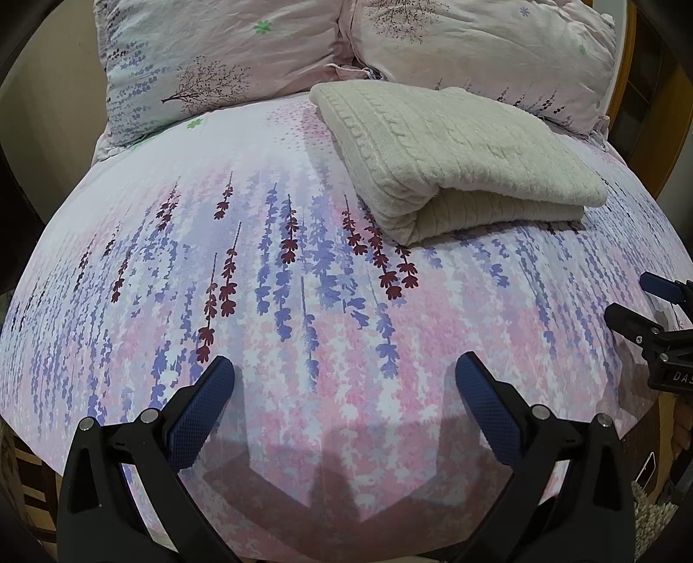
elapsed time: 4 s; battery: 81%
Query: Which of these two is further from the camera: the point at (189, 219), the point at (347, 341)?
Result: The point at (189, 219)
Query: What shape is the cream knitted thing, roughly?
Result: Roughly rectangular
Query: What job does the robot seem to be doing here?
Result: Folding a knitted item
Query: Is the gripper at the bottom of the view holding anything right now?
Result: No, its jaws are open and there is nothing between them.
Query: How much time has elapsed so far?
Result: 4 seconds have elapsed.
Query: Along the viewing direction, how far away is the flowered bed sheet seen at (282, 282)?
Result: 13.3 centimeters
